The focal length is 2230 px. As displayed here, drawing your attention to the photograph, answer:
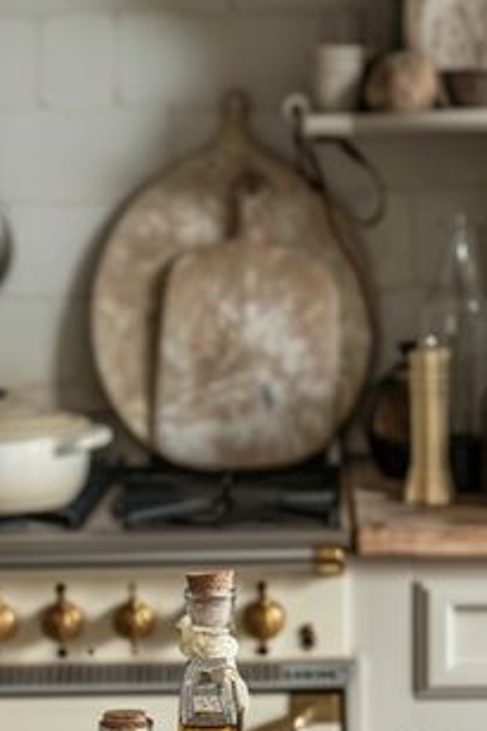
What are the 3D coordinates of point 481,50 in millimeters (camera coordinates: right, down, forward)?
(384, -507, 3653)

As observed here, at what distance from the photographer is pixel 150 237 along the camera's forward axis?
153 inches

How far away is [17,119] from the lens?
3922mm

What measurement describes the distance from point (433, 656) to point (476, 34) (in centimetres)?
105

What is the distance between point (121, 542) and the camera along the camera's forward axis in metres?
3.23

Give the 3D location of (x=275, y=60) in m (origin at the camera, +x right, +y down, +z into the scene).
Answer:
(0.06, -0.53, 3.92)

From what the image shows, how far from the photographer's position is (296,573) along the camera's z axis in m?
3.24

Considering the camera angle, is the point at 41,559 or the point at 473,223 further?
the point at 473,223

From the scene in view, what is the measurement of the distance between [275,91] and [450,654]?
115 cm

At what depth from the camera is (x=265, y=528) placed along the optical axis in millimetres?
3261

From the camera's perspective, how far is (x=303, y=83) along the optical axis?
3909 mm

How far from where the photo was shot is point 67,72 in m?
3.92

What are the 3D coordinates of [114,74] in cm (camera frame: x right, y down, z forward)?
(-22, -50, 392)

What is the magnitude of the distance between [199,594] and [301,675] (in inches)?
58.6

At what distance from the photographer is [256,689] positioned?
3.25 meters

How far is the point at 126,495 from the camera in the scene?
11.5 feet

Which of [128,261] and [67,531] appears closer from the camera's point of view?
[67,531]

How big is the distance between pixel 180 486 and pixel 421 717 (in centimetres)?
61

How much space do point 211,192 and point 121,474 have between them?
0.52m

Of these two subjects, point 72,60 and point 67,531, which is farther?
point 72,60

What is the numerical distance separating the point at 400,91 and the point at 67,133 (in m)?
0.68
